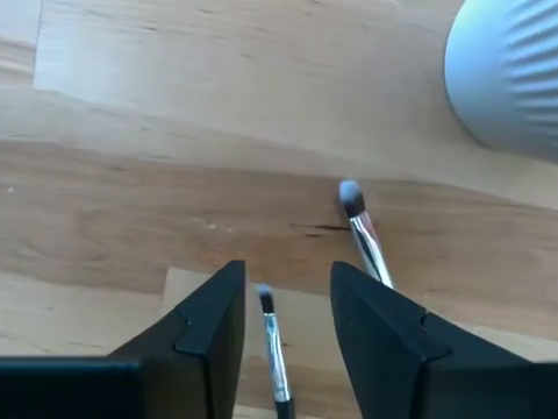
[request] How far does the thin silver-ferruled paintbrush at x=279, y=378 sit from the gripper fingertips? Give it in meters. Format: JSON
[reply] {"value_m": 0.040}
